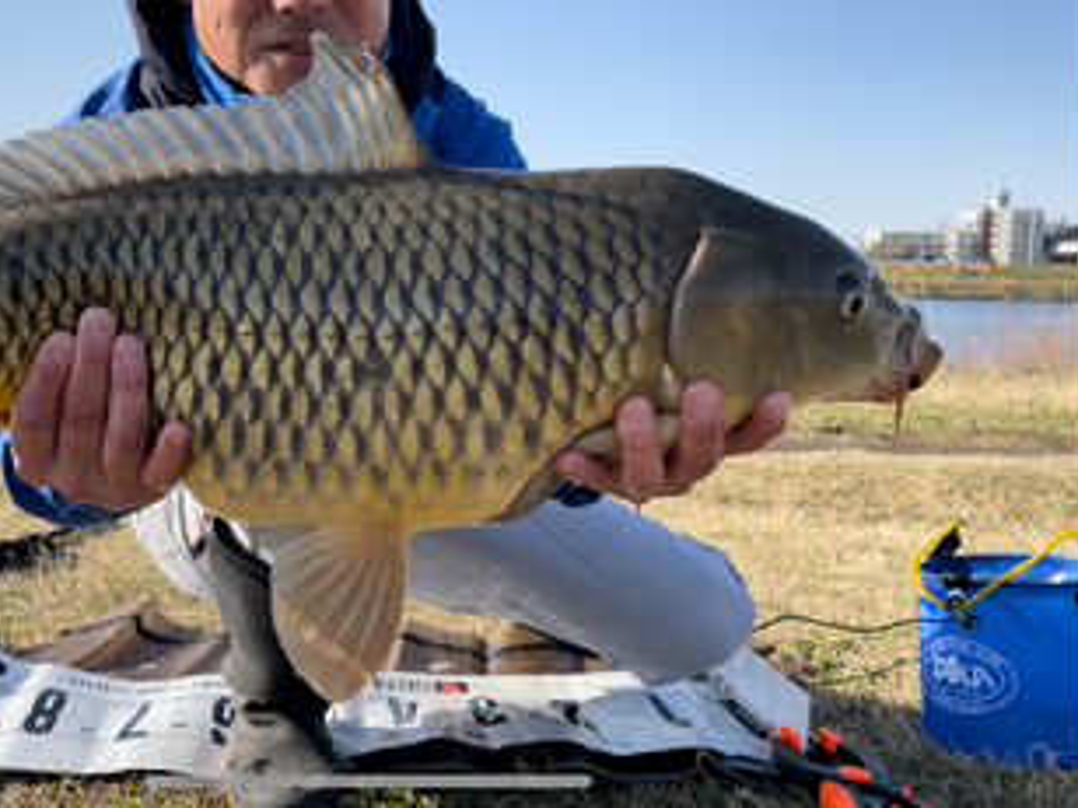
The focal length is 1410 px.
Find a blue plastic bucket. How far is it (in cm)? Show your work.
Location: (1006, 659)
Endpoints: (999, 554), (1016, 760)
Span in the image = √((1016 − 999)² + (760 − 554)²) = 207 px
True span ≈ 19.1 cm
Depth = focal length × true span / span in the image = 1410 × 19.1 / 207 = 130.1 cm
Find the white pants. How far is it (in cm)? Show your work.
Location: (533, 578)
Endpoints: (141, 522), (750, 606)
Span in the image = √((750 − 141)² + (606 − 522)²) = 615 px
True span ≈ 57.5 cm
Depth = focal length × true span / span in the image = 1410 × 57.5 / 615 = 131.8 cm
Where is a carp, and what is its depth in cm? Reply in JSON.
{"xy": [323, 320], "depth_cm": 87.0}
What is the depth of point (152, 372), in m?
0.90
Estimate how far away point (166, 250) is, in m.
0.89
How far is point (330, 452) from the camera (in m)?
0.87
